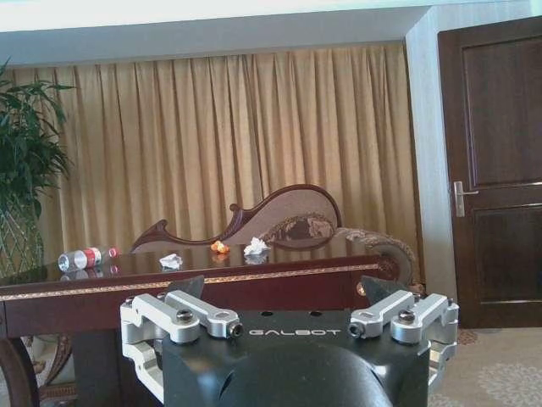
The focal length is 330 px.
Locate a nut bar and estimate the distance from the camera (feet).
This photo doesn't show any nut bar.
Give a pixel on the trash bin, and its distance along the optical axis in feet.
I don't see the trash bin anywhere in the frame.
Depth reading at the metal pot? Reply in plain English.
I'd need a view that shows the metal pot, and this one doesn't.
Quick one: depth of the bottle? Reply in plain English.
I'd say 4 feet.
